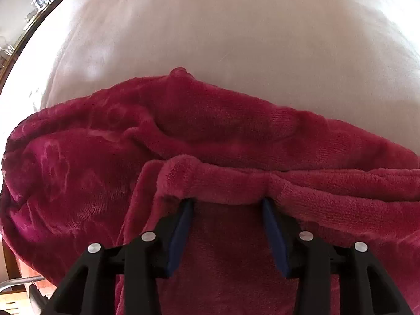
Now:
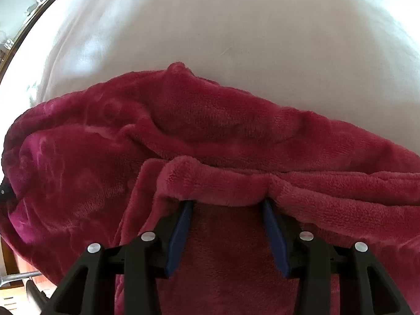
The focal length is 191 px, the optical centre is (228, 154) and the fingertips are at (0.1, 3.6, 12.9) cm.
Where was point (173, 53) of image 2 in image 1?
[174, 59]
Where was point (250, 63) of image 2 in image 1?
[249, 67]
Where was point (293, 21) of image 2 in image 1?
[289, 26]
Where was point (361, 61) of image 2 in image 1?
[356, 63]
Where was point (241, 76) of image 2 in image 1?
[240, 80]
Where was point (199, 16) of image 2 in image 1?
[198, 23]
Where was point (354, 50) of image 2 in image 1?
[348, 52]
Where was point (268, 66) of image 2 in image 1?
[266, 69]
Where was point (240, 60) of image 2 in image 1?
[238, 64]
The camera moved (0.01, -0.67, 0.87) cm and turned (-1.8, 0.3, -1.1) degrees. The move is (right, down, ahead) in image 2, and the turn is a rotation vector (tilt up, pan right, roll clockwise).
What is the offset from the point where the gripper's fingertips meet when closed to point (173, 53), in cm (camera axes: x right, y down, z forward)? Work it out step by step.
In image 1: (174, 59)
Lens distortion: too large to triangulate
Depth by eye ≈ 21.8 cm
Right of the camera ≈ -7.3 cm
Down from the camera ≈ -13.3 cm
From the fingertips = (right, down, depth) - fingertips = (-7.3, -13.3, 21.8) - (0.1, 3.6, 12.9) = (-7.4, -16.9, 8.9) cm
Between the fingers? no
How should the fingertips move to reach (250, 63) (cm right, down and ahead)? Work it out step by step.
In image 1: (249, 67)
Lens distortion: small
Without the rotation = (249, 67) rotated by (1.8, -0.3, 1.1) degrees = (250, 60)
Disparity in y = 60 - 63 = -3 px, too small to triangulate
Depth by eye ≈ 20.5 cm
Right of the camera ≈ 2.7 cm
Down from the camera ≈ -10.6 cm
From the fingertips = (right, down, depth) - fingertips = (2.7, -10.6, 20.5) - (0.1, 3.6, 12.9) = (2.6, -14.2, 7.6) cm
Between the fingers? no
